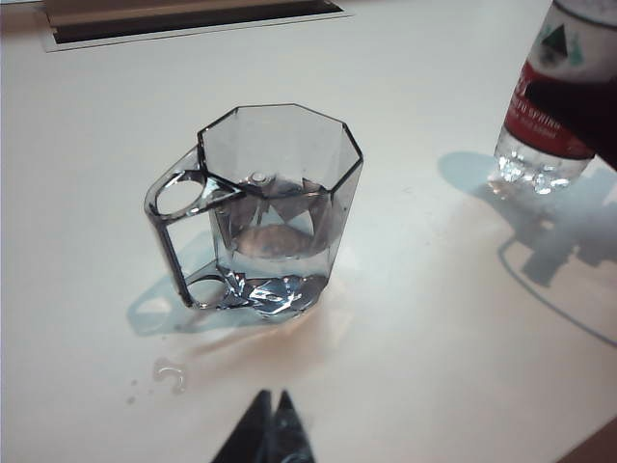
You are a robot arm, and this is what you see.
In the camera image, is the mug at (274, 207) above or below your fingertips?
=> above
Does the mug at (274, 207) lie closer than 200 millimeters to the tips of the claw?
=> yes
